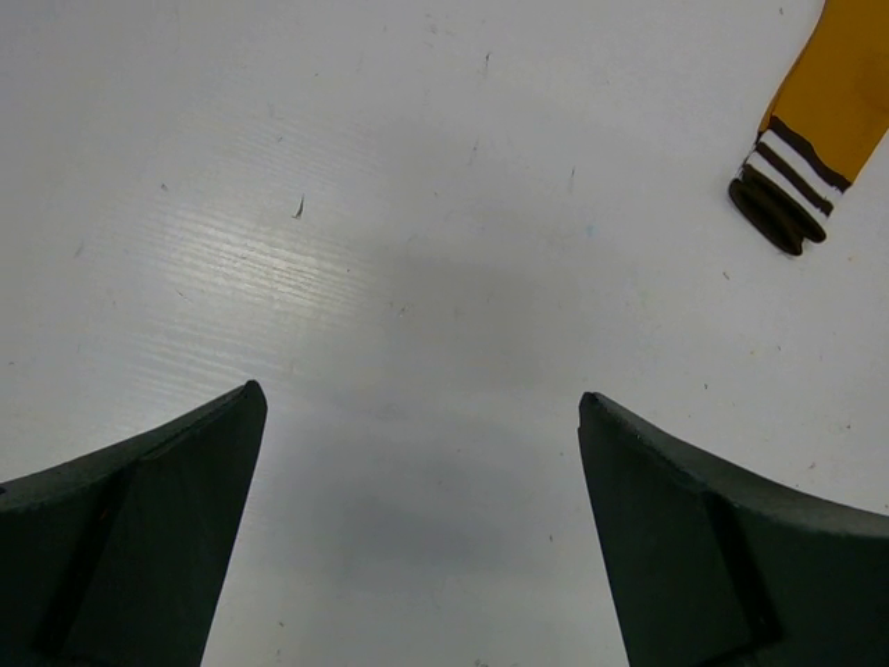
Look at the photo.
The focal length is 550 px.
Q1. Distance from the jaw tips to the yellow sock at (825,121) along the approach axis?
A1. 27.6 cm

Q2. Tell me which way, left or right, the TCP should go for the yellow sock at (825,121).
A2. right

